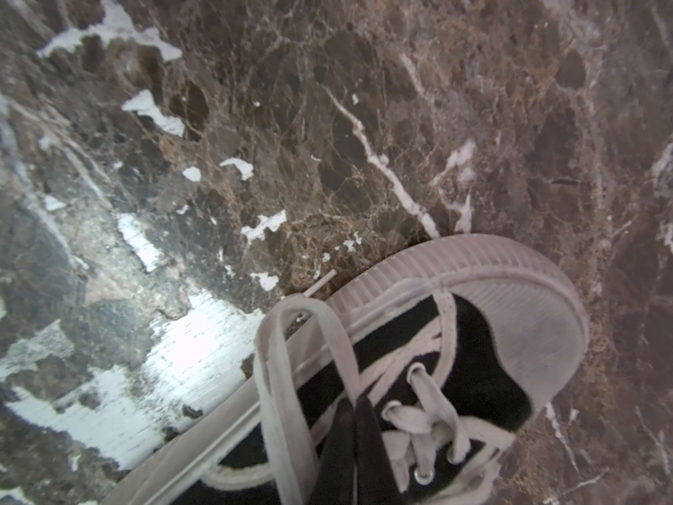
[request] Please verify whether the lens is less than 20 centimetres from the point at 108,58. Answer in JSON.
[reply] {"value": true}
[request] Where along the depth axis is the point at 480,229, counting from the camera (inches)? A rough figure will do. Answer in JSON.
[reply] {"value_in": 6}
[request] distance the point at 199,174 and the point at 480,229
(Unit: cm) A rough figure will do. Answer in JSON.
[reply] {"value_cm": 13}
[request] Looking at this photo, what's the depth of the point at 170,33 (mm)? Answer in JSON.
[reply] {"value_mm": 109}
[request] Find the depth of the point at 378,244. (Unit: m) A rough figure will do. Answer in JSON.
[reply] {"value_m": 0.14}
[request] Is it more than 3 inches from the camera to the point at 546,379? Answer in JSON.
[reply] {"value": true}
